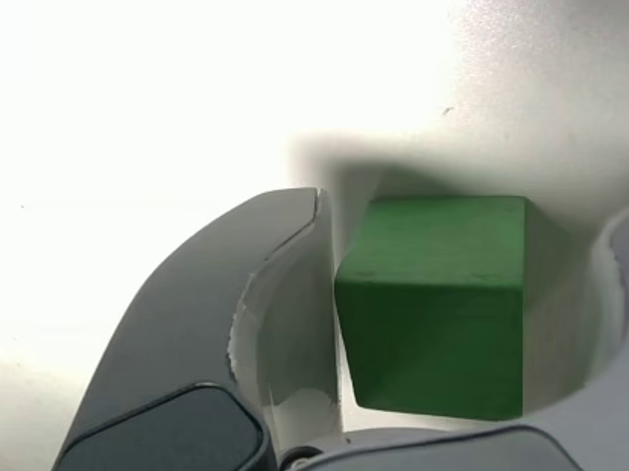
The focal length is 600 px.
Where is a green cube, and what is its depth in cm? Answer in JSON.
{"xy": [430, 272], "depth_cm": 12.4}
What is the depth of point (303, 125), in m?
0.157
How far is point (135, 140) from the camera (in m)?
0.175
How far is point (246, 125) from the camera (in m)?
0.162
